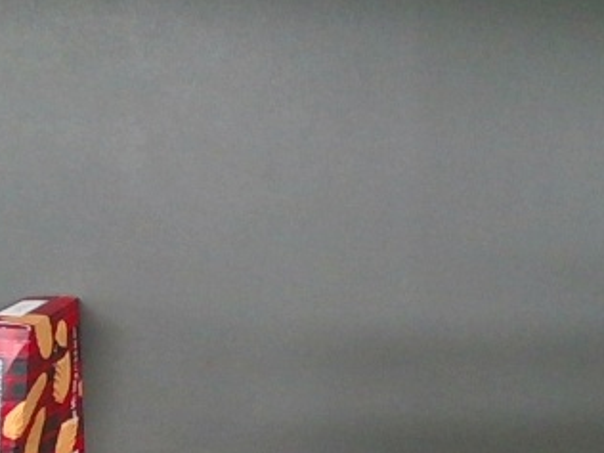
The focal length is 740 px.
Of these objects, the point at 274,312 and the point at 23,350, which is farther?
the point at 274,312

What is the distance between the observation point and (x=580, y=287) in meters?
0.55

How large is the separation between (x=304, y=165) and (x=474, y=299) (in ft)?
0.52

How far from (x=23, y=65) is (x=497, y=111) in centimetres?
33.5

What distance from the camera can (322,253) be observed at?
54.2 cm

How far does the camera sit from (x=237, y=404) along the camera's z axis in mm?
546

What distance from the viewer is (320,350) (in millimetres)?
546

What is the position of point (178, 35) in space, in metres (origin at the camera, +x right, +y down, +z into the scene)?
(-0.086, -0.131, 0.531)

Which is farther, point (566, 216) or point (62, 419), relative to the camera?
point (566, 216)

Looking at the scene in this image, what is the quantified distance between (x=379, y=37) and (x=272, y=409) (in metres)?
0.28

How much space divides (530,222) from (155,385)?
30.1cm

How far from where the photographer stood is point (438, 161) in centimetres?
54.1

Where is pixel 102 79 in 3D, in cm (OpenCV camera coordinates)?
(-14.0, -10.2, 53.1)

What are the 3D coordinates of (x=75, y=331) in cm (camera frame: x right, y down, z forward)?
(-16.4, 7.7, 52.9)

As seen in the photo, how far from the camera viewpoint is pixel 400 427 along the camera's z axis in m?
0.55

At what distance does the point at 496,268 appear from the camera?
546 millimetres

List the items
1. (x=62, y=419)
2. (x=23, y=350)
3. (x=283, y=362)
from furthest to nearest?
(x=283, y=362) > (x=62, y=419) > (x=23, y=350)

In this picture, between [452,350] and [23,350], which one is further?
[452,350]

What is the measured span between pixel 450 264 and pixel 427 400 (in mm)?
104

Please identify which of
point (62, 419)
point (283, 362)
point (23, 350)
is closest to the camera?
point (23, 350)

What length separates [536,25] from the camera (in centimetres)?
53.9

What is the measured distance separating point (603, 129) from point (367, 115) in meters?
0.17

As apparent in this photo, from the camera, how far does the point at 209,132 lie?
0.54 metres
